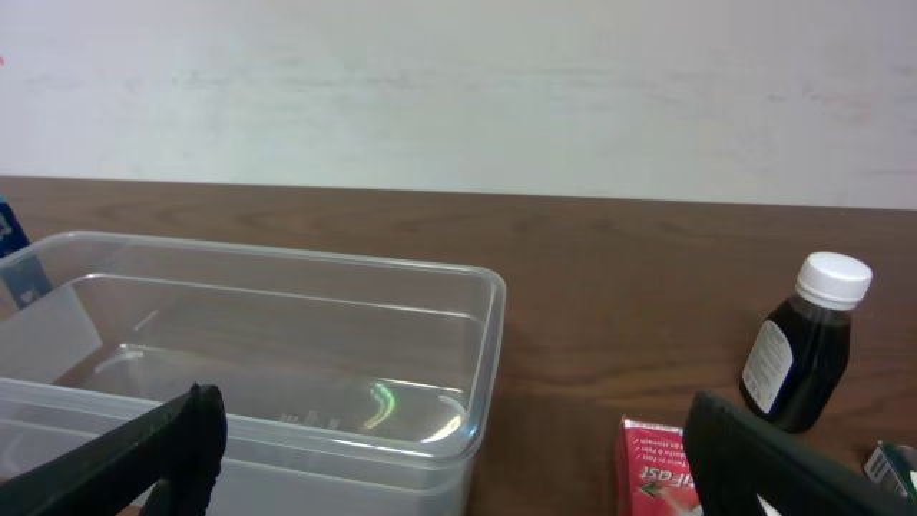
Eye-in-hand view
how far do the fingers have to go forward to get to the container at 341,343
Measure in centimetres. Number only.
20.0
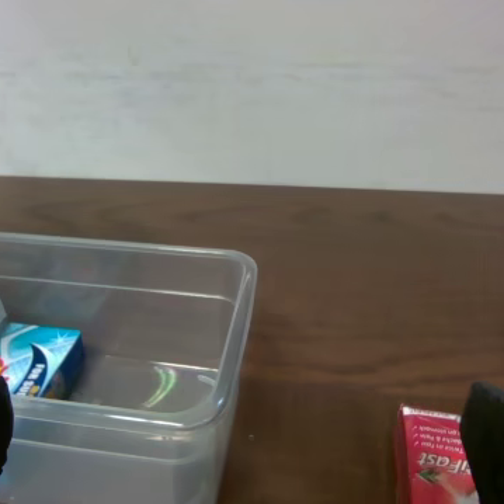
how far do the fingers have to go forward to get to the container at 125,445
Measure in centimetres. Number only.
6.7
